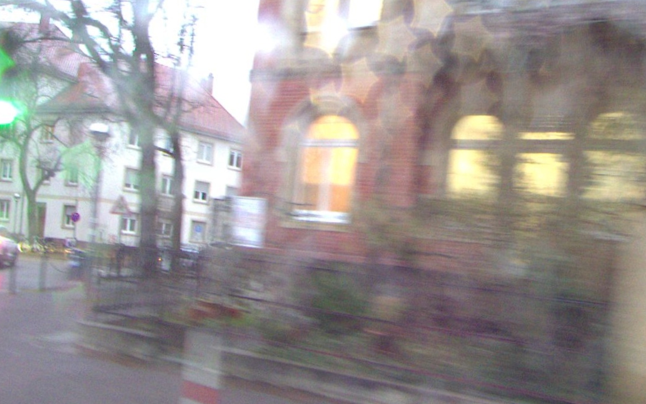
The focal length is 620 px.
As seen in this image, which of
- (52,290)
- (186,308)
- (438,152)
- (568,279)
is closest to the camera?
(568,279)

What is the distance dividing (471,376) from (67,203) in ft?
152

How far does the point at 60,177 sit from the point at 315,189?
39.3 meters

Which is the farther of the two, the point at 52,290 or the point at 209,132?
the point at 209,132

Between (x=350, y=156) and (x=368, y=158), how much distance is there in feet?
3.17

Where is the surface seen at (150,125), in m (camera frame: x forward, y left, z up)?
(17.98, 4.75, 1.99)

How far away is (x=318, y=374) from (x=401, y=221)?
4.44 m

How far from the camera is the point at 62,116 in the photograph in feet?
160

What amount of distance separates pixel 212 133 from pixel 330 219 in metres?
38.1

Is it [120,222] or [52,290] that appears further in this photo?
[120,222]

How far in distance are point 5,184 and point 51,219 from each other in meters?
5.32

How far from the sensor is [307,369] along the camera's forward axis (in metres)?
6.20

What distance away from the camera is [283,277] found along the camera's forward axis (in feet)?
35.0

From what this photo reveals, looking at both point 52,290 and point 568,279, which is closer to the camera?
point 568,279

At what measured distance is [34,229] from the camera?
43.5m

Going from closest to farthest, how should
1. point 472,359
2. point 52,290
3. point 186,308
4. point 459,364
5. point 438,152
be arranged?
point 459,364 < point 472,359 < point 186,308 < point 438,152 < point 52,290

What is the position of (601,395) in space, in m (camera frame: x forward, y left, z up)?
(4.87, -2.34, -1.55)

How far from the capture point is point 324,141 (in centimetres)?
1372

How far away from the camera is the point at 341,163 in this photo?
1372cm

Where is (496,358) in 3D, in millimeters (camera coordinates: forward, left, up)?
(6683, -1959, -1683)

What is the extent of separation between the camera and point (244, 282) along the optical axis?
37.9 ft

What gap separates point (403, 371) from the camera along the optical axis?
243 inches

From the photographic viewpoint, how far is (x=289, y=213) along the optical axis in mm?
13729
